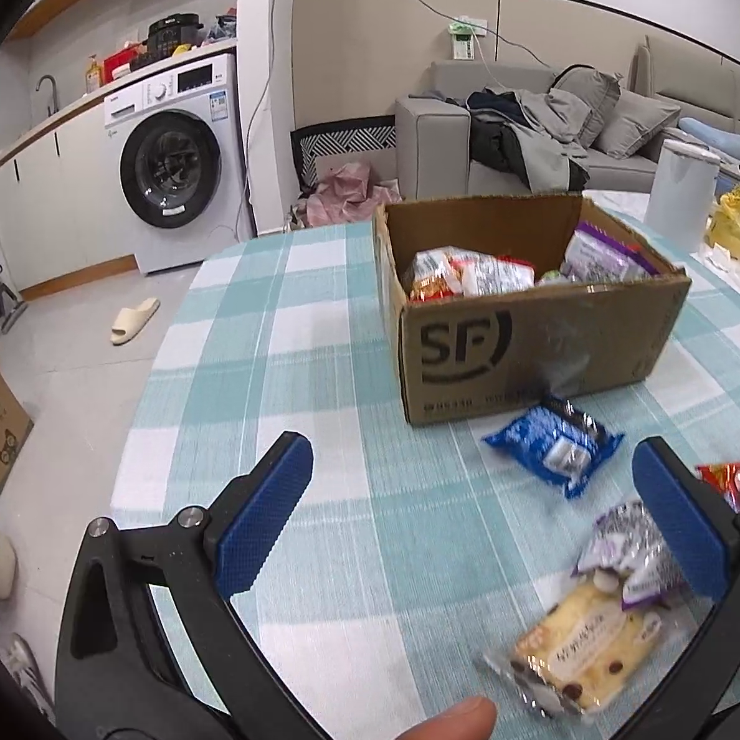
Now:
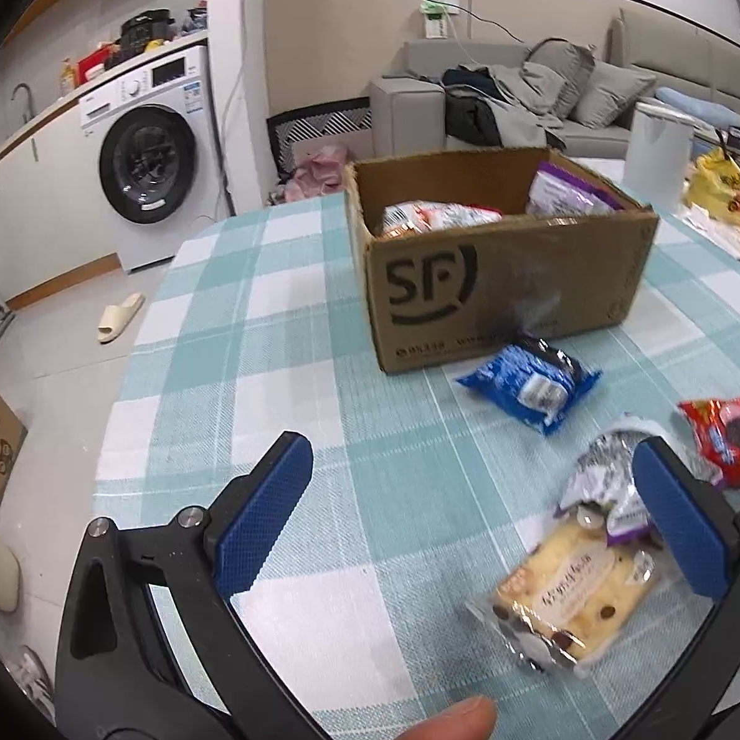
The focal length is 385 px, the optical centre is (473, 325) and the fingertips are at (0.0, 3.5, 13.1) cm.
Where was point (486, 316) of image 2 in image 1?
[515, 376]
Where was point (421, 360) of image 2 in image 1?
[447, 415]
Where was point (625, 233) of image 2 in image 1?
[658, 298]
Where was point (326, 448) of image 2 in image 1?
[350, 499]
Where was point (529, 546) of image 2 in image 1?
[547, 605]
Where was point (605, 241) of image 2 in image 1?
[638, 306]
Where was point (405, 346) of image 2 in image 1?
[433, 401]
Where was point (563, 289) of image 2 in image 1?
[592, 350]
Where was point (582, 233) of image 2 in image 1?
[616, 299]
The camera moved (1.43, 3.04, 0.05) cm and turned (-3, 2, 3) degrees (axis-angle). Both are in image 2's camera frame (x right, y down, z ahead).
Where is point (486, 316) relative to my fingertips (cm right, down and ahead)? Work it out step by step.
Match in image 1: (515, 376)
Lens distortion: small
Corrected for the turn = (515, 376) rotated by (3, -2, -3) degrees = (503, 354)
Disparity in y = 354 − 316 = 38 px
Pixels from centre = 354 − 325 = 29 px
Depth = (focal length × move down − pixels from centre × move ahead) / disparity = (385 × 3.04 − 29 × 0.05) / 38 = (1170.4 − 1.45) / 38 = 1168.95 / 38 = 30.8 cm
Right of the camera = (x − centre x) × depth / focal length = (486 − 473) × 30.8 / 385 = 1.0 cm
Down from the camera = (y − centre y) × depth / focal length = (316 − 325) × 30.8 / 385 = -0.7 cm
Offset = (right, down, depth) − fingertips = (1.0, -0.7, 30.8) − (0.0, 3.5, 13.1) = (1.0, -4.2, 17.7) cm
Between the fingers? no
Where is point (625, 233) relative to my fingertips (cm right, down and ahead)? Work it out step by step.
Match in image 1: (658, 298)
Lens distortion: too large to triangulate
Depth ≈ 29.1 cm
Right of the camera ≈ 12.5 cm
Down from the camera ≈ -7.6 cm
Offset = (right, down, depth) − fingertips = (12.5, -7.6, 29.1) − (0.0, 3.5, 13.1) = (12.5, -11.1, 16.0) cm
Between the fingers? no
